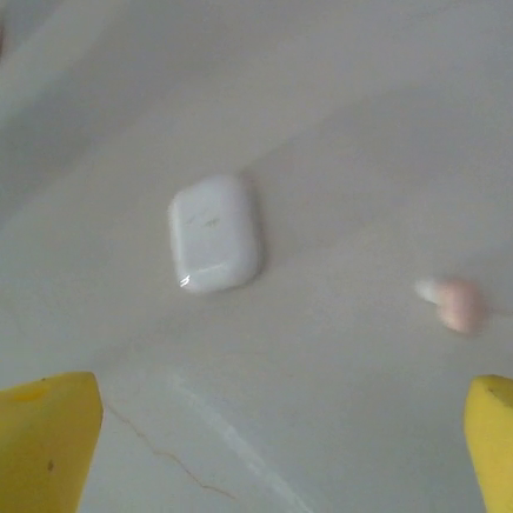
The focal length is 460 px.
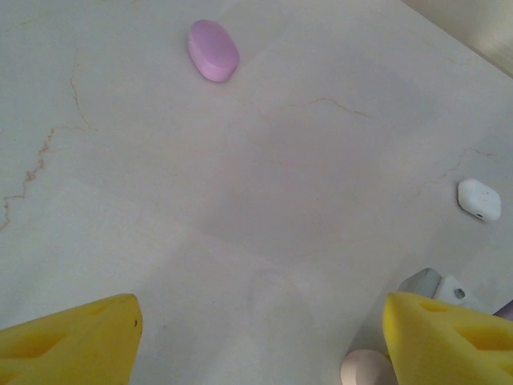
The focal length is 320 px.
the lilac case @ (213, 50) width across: 1.8 inches
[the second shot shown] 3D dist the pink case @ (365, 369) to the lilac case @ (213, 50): 11.9 inches
